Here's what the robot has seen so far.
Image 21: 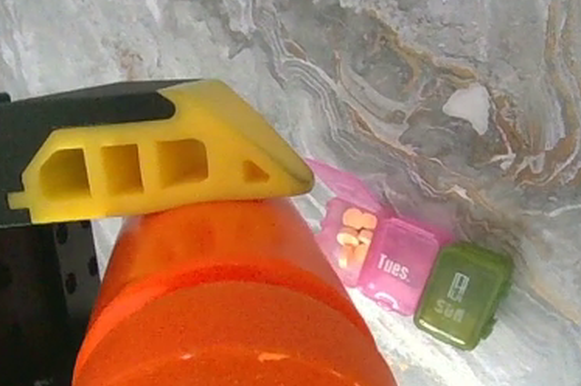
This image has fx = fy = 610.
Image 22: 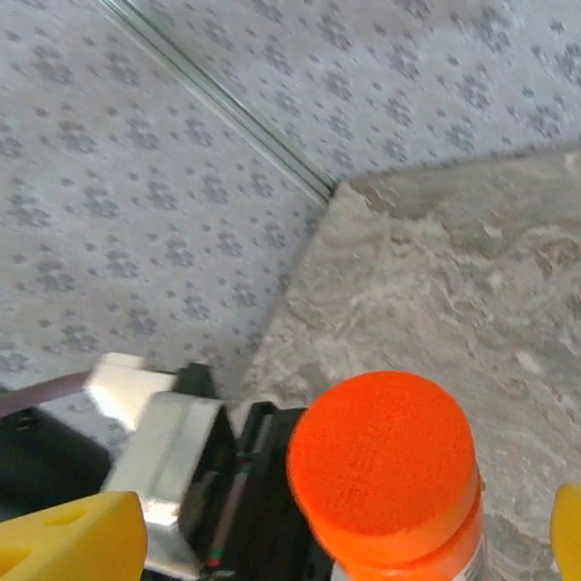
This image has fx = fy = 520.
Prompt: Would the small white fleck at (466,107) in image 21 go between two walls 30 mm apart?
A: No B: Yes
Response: B

